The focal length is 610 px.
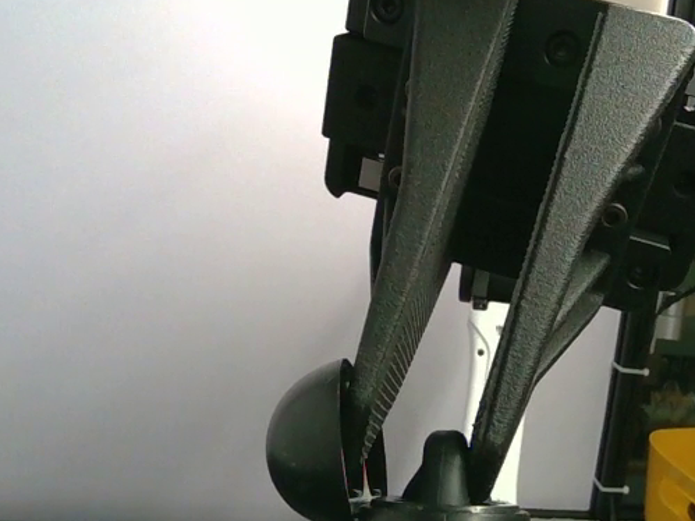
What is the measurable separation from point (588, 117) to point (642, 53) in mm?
18

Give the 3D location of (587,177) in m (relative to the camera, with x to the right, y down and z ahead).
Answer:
(0.041, -0.014, 0.100)

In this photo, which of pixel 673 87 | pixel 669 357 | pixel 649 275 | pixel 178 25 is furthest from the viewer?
pixel 669 357

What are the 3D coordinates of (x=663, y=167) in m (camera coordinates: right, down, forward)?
(0.076, -0.022, 0.136)

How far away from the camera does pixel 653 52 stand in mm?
105

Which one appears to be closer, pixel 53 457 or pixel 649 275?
pixel 649 275

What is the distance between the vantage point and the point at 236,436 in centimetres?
75.4

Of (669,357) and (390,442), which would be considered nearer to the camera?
(390,442)

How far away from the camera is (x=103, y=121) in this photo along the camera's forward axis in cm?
70.1

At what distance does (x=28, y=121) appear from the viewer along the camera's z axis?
701mm

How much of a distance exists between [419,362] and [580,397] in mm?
217

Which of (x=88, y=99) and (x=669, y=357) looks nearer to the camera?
(x=88, y=99)

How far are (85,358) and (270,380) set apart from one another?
0.681ft

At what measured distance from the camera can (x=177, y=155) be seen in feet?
2.317

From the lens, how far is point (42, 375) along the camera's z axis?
0.743m

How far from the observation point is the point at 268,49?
68.7cm

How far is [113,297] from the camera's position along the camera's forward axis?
28.74 inches

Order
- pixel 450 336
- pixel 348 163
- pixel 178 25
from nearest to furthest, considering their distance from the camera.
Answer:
pixel 348 163 < pixel 178 25 < pixel 450 336

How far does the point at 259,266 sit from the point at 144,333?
0.151m

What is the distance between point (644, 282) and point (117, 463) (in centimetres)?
74.1

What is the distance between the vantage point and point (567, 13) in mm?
122

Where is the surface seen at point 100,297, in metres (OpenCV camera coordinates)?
(-0.273, 0.041, 0.730)

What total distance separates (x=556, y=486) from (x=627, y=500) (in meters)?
0.099
